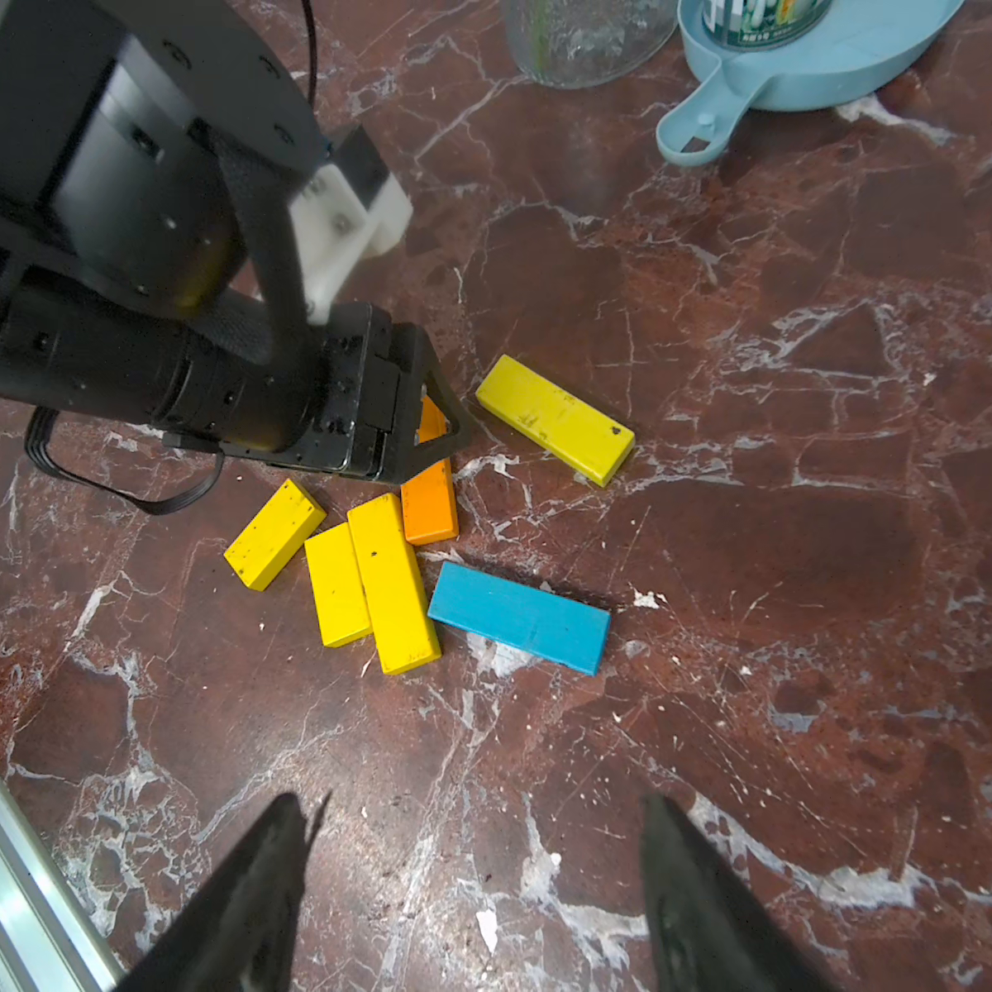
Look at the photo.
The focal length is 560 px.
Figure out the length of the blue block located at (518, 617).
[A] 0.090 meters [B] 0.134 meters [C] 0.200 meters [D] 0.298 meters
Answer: [A] 0.090 meters
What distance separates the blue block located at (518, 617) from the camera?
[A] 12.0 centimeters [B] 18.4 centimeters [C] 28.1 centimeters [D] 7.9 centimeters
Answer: [C] 28.1 centimeters
